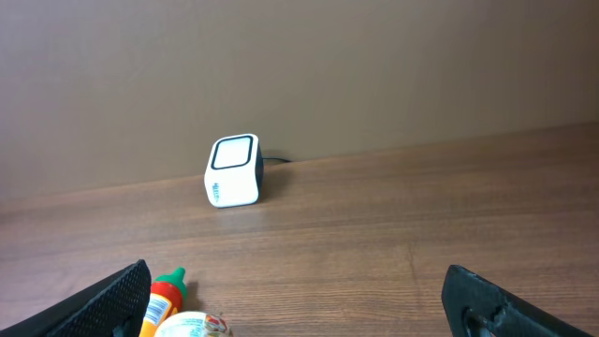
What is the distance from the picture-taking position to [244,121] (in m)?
0.620

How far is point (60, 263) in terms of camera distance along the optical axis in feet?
1.526

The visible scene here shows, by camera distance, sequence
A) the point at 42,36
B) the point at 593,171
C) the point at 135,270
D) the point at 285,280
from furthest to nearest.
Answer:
the point at 42,36 > the point at 593,171 > the point at 285,280 > the point at 135,270

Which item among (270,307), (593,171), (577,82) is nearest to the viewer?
(270,307)

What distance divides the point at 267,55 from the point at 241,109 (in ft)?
0.387

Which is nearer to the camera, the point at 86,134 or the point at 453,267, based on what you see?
the point at 453,267

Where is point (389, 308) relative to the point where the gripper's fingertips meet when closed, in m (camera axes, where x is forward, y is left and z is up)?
(0.196, -0.090, -0.101)

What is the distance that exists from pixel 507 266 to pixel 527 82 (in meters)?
0.398

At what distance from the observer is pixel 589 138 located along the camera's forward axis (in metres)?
0.512

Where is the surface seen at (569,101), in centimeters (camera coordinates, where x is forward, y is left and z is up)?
(55.0, -49.9, 12.0)

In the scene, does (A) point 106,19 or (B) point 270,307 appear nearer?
(B) point 270,307

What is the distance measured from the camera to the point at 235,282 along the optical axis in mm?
361

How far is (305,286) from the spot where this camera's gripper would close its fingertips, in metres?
0.258

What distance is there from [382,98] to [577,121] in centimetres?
36.8

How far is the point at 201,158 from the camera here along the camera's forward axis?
667 millimetres

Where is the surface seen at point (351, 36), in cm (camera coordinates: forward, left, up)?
(53.1, -9.6, 23.0)

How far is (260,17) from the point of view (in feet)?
1.738

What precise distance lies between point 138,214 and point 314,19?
18.76 inches

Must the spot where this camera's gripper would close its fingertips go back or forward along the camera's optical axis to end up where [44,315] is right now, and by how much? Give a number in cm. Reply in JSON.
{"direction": "back", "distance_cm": 3.3}

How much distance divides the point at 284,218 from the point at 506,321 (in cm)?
40.2

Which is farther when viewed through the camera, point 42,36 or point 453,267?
point 42,36

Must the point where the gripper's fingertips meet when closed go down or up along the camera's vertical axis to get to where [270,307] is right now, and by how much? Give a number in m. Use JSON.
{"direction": "down", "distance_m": 0.112}

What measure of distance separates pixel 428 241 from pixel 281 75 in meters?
0.384

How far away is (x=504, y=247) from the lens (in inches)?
13.07

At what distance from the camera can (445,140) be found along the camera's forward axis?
0.603 metres

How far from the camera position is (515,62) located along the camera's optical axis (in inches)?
20.81

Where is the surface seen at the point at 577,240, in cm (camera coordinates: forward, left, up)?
(32.4, -30.1, -7.8)
